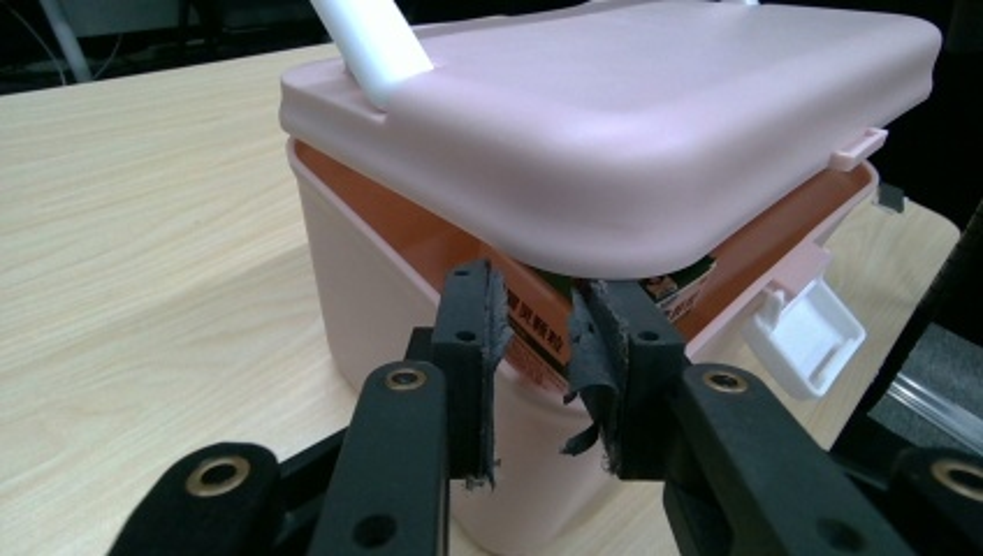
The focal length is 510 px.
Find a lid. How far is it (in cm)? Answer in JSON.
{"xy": [608, 126], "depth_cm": 10.8}
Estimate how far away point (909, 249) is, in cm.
41.6
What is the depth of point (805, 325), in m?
0.173
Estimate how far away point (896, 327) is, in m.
0.343
